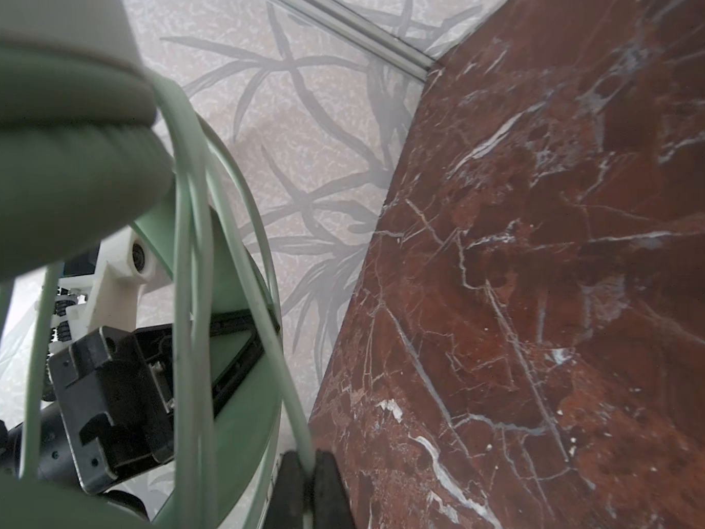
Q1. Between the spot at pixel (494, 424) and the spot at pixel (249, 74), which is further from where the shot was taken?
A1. The spot at pixel (249, 74).

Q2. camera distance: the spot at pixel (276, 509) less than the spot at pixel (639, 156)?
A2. Yep.

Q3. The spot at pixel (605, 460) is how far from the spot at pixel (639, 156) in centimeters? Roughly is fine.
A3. ~17 cm.

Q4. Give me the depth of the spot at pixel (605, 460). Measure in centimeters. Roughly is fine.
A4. ~20 cm.

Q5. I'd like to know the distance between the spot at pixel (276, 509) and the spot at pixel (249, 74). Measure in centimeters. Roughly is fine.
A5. ~64 cm.

